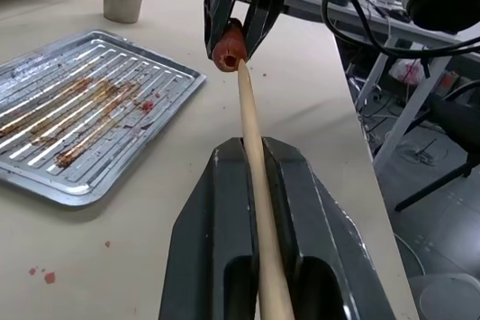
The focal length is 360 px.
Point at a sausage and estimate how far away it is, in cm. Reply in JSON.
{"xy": [228, 53], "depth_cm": 16.7}
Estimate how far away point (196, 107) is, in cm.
33.4
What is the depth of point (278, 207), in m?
0.070
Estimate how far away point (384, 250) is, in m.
0.243
